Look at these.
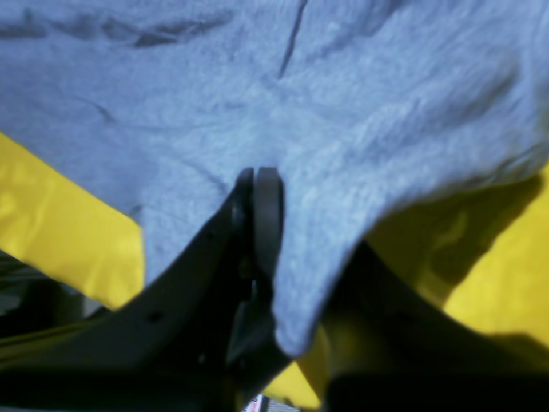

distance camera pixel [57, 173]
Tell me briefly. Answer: Depth: 30.3 centimetres.
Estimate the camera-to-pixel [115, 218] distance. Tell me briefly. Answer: The camera is 26.8 centimetres from pixel [115, 218].
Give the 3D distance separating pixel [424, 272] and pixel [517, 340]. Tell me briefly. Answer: About 5.3 centimetres apart.
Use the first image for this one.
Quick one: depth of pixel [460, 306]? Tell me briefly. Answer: Close to 17.0 centimetres.
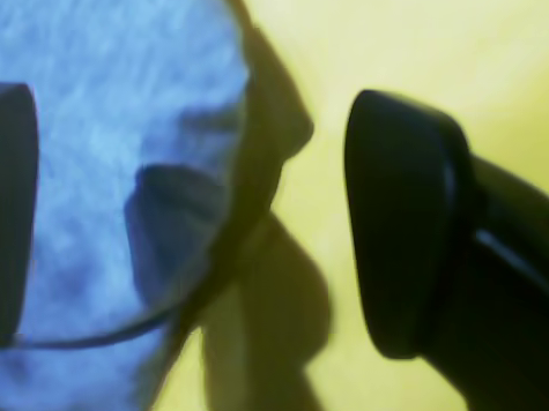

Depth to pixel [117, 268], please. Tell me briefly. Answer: Somewhere near 14.2 centimetres.
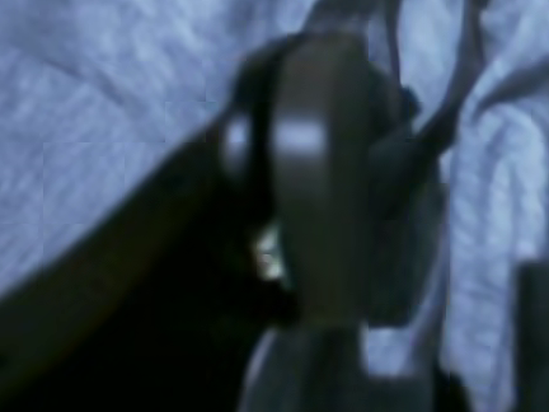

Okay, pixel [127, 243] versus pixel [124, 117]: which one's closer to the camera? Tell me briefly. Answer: Pixel [127, 243] sits closer.
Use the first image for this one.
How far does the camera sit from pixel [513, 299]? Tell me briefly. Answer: It's 16.3 centimetres away.
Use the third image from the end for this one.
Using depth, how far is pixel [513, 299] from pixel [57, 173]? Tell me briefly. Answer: About 37.2 centimetres apart.
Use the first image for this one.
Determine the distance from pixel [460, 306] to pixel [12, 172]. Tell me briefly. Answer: It comes to 41.6 centimetres.
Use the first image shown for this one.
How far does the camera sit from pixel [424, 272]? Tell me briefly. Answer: Close to 17.9 centimetres.
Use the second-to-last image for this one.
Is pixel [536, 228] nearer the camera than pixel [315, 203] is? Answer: Yes.
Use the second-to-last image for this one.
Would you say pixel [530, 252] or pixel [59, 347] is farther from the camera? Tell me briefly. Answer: Pixel [59, 347] is the farther one.
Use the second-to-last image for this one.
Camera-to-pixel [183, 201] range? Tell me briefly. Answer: Close to 14.3 centimetres.
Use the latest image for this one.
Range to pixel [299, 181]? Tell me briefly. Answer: Roughly 9.0 centimetres from the viewpoint.
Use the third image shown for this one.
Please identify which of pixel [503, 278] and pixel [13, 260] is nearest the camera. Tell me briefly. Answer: Pixel [503, 278], by the look of it.
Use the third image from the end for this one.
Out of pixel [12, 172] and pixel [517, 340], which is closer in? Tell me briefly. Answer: It looks like pixel [517, 340] is nearer.
